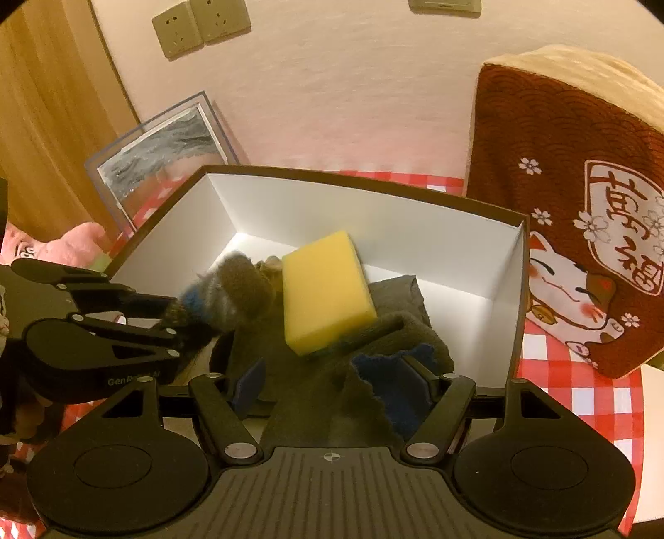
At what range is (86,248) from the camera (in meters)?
0.326

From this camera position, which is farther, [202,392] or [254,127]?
[254,127]

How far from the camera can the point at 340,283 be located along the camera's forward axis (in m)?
0.251

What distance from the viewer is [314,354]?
0.802ft

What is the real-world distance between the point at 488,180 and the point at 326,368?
19.5 centimetres

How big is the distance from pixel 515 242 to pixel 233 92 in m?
0.442

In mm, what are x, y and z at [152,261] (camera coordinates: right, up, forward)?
(-195, 29, 300)

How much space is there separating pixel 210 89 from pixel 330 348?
1.461ft

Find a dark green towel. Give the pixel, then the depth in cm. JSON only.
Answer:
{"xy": [373, 344], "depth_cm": 21.0}

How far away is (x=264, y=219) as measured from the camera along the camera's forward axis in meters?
0.360

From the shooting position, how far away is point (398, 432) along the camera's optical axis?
7.45 inches

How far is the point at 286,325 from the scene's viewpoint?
0.809ft

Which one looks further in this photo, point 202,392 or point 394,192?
point 394,192

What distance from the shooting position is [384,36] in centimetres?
28.4

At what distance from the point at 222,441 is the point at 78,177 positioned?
567 millimetres

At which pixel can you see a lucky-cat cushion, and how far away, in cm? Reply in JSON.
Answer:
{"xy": [581, 232], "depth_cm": 16.8}

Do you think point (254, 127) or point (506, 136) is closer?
point (506, 136)

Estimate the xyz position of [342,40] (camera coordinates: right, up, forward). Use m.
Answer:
(0.015, 0.314, 0.302)

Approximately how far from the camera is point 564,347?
24.0cm
